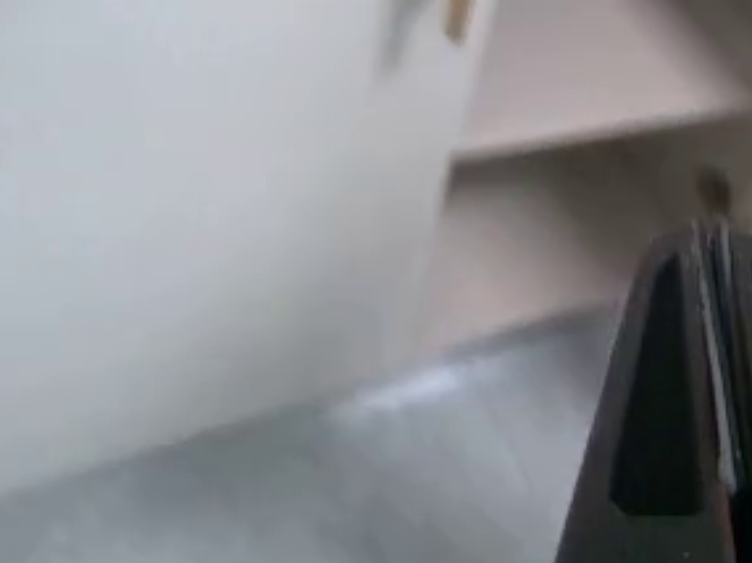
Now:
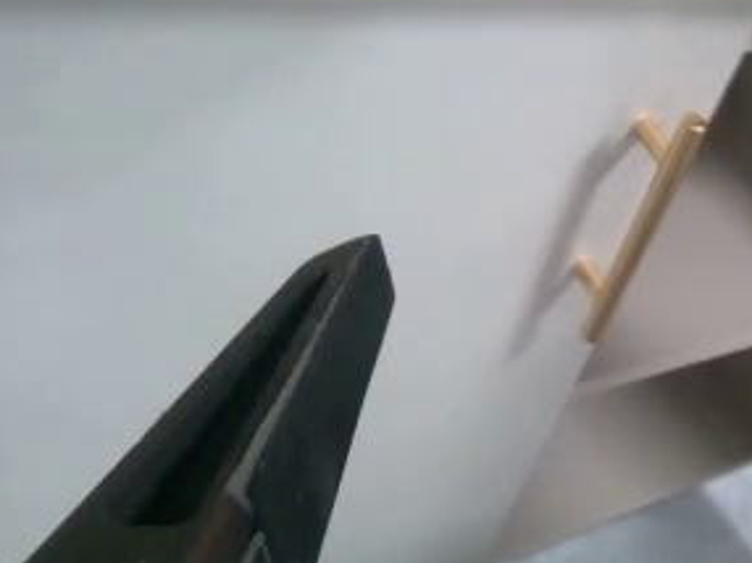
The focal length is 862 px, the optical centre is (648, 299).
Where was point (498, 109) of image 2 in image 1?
out of view
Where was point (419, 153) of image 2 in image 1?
out of view
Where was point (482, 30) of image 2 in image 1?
out of view
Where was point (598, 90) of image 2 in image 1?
out of view
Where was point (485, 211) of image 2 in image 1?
out of view
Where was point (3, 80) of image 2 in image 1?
out of view
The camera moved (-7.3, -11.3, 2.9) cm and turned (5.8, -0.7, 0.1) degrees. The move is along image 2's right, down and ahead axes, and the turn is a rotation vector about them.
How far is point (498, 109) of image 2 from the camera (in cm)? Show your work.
Match in image 1: out of view, so can't triangulate
Depth ≈ 31.9 cm
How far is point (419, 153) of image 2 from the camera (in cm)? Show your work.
Match in image 1: out of view, so can't triangulate
Depth ≈ 31.5 cm
